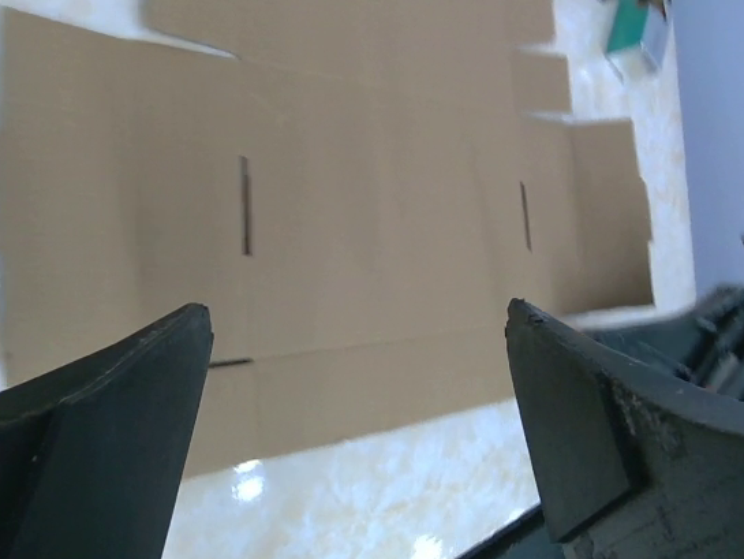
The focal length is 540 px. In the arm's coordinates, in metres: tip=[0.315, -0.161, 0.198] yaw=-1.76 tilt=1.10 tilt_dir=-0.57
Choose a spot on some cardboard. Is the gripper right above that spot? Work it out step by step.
Cardboard: pixel (352, 187)
Going straight down, the gripper lands at: (166, 308)
Gap right in the image ≈ 0.126 m
Gap up in the image ≈ 0.083 m
Image right, in the arm's axes = (cos(yaw), sin(yaw)) = (cos(-1.76), sin(-1.76)) = (-0.188, -0.982)
Image up, in the arm's axes = (-sin(yaw), cos(yaw)) = (0.982, -0.188)
Move = gap right × image right + gap up × image up = 0.126 × (-0.188, -0.982) + 0.083 × (0.982, -0.188) = (0.058, -0.139) m
Goal = tip + move = (0.315, -0.161) + (0.058, -0.139) = (0.373, -0.300) m
Distance to move = √(0.058² + (-0.139)²) = 0.151 m
Lined up (within 0.02 m)? 0.151 ≥ 0.02, so no
